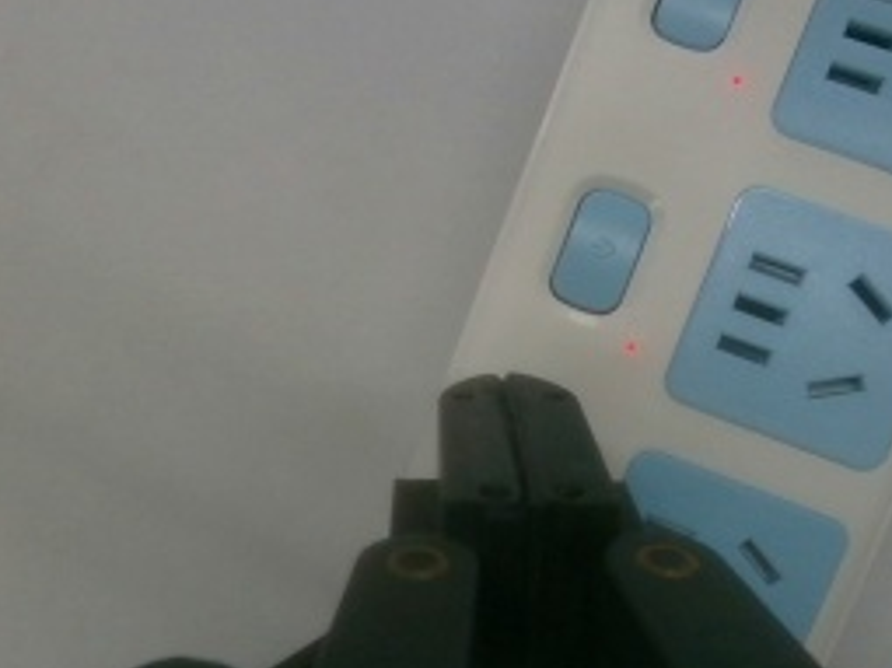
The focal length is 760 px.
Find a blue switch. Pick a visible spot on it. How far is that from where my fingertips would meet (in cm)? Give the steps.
Where the fingertips would meet: at (492, 442), depth ≈ 11.2 cm
Blue switch: at (606, 232), depth ≈ 11.6 cm
Ahead = object depth − fingertip depth = 11.6 − 11.2 = 0.4 cm
Right of the fingertips ≈ 1.8 cm
Down from the fingertips ≈ -3.2 cm
Total distance = √(ahead² + right² + down²) = √(0.4² + 1.8² + (-3.2)²) = 3.7 cm
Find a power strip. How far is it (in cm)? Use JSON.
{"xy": [806, 113], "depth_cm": 11.1}
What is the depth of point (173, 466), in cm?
15.6
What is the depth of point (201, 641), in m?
0.157
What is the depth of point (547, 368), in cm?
11.8
